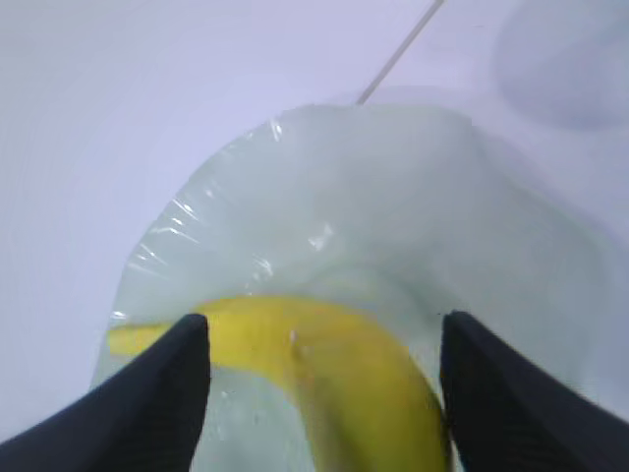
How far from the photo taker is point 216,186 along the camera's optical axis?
288 millimetres

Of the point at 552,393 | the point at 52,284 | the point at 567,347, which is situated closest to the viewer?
the point at 552,393

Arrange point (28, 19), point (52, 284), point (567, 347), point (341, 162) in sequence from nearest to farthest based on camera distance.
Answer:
point (567, 347) < point (341, 162) < point (52, 284) < point (28, 19)

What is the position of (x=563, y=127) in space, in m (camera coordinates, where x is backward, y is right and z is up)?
(-0.212, 0.108, 0.040)

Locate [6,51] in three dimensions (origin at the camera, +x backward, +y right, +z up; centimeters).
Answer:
(-54.1, -34.3, 18.7)

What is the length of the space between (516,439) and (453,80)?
0.20 metres

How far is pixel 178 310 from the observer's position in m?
0.28

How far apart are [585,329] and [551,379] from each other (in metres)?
0.12

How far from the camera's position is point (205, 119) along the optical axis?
336 mm

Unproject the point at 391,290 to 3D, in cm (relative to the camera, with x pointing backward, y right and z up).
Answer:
(-22.8, 3.6, -3.3)

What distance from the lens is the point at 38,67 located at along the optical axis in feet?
1.60

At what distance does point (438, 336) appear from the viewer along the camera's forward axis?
0.688ft

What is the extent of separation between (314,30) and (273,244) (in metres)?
0.14

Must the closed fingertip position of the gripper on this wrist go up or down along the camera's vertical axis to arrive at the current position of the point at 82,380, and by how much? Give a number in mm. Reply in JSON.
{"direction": "down", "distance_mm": 72}

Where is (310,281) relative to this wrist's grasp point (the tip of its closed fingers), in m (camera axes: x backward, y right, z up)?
(-0.129, -0.005, 0.000)

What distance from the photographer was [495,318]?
0.661ft

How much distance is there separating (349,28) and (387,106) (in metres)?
0.07

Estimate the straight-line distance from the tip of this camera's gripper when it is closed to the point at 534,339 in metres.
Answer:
0.11

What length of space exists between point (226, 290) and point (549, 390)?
8.15 inches

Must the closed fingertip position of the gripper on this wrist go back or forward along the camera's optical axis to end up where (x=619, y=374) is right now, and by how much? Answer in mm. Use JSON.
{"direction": "forward", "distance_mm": 54}

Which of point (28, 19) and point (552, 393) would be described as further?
point (28, 19)

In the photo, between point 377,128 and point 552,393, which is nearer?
point 552,393

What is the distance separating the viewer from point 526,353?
192 mm

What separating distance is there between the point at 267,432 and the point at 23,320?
0.24 meters

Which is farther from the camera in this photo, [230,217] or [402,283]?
[230,217]

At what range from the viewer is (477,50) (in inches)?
9.71

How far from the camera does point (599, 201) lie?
0.642ft
